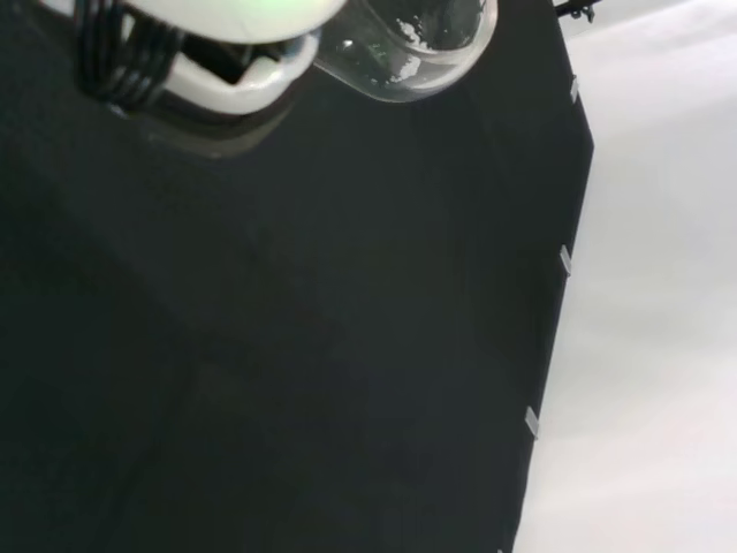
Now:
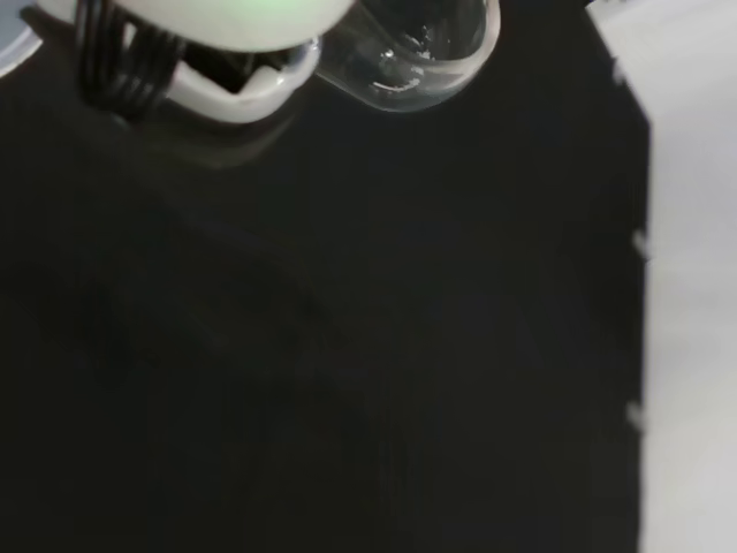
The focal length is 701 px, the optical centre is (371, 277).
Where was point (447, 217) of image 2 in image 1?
[400, 196]
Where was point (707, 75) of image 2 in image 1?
[653, 112]
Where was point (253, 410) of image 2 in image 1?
[183, 352]
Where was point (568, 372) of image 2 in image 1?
[482, 369]
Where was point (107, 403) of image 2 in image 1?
[33, 317]
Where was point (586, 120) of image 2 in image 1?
[539, 131]
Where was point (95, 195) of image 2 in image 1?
[55, 92]
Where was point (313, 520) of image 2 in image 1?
[223, 473]
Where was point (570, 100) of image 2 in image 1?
[528, 108]
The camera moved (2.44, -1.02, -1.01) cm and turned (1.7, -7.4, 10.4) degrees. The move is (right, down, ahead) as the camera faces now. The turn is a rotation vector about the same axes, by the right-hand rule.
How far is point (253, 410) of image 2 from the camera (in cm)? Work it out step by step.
In image 1: (183, 352)
Lens distortion: small
Corrected for the turn = (183, 352) rotated by (-1.7, 7.4, -10.4) degrees = (294, 395)
Parallax in x = 294 - 253 = 41 px
Pixels from centre = 294 - 371 = -77 px
Depth = (focal length · move right - pixels from centre · move ahead) / parallax = (701 · 2.44 - (-77) · (-1.01)) / 41 = (1710.44 - 77.77) / 41 = 1632.67 / 41 = 39.8 cm
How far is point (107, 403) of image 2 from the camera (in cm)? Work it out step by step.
In image 1: (33, 317)
Lens distortion: small
Corrected for the turn = (33, 317) rotated by (-1.7, 7.4, -10.4) degrees = (151, 385)
Parallax in x = 151 - 107 = 44 px
Pixels from centre = 151 - 371 = -220 px
Depth = (focal length · move right - pixels from centre · move ahead) / parallax = (701 · 2.44 - (-220) · (-1.01)) / 44 = (1710.44 - 222.2) / 44 = 1488.24 / 44 = 33.8 cm
